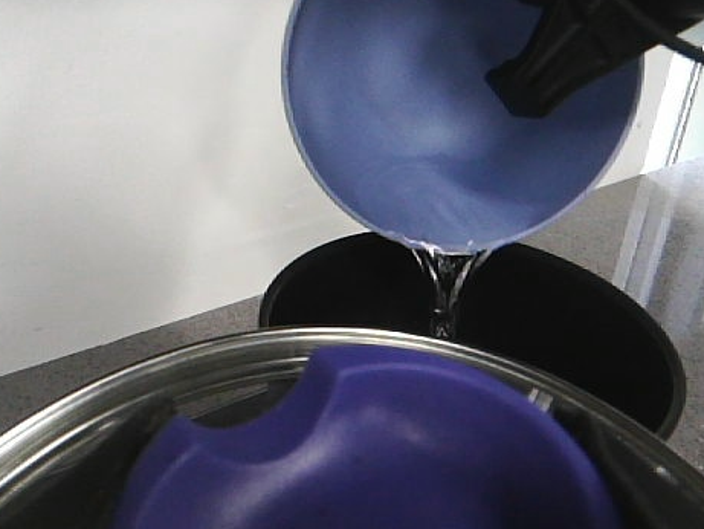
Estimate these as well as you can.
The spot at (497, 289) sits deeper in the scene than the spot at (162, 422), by 11.5 inches.
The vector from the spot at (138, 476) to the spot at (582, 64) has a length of 8.6 inches.
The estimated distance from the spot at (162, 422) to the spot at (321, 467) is 0.8 inches.
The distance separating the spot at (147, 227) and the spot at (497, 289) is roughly 9.2 inches.
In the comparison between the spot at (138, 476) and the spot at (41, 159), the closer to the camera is the spot at (138, 476).
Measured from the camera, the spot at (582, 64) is 10.1 inches away.
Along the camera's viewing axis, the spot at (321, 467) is 3.7 inches out.
